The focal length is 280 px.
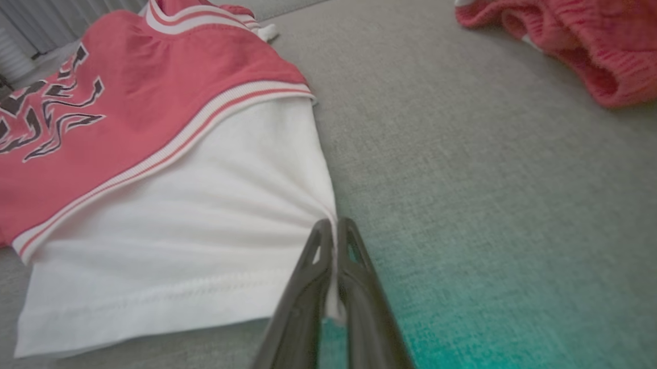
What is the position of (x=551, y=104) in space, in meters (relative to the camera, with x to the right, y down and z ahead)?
(0.104, -0.037, 0.130)

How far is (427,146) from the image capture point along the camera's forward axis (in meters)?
0.128

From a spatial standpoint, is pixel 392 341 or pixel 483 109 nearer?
pixel 392 341

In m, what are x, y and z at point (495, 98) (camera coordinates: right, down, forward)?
(0.083, -0.043, 0.141)

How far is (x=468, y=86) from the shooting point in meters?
0.150

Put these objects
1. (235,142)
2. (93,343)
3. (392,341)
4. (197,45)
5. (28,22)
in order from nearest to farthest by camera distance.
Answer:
(392,341), (93,343), (235,142), (197,45), (28,22)

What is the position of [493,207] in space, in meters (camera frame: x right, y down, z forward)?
(0.062, 0.009, 0.104)

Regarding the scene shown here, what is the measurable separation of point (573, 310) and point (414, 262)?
4.8 cm

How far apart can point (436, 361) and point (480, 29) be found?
0.201m

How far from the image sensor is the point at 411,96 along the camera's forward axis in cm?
15.3

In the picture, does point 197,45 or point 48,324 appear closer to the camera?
point 48,324

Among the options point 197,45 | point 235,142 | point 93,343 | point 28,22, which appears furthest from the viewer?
point 28,22

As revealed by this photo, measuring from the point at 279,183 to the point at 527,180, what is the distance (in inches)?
3.86

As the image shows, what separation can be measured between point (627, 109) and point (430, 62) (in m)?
0.097

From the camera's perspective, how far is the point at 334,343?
0.274 feet

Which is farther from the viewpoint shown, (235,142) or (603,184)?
(235,142)

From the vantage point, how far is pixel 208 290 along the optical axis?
100mm

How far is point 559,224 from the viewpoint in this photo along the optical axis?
3.74 inches

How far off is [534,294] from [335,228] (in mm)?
67

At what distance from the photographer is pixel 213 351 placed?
9.1 cm

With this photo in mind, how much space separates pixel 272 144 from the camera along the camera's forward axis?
133 millimetres

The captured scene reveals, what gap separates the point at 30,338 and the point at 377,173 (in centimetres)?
15.3

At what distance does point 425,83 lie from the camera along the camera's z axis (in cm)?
15.9
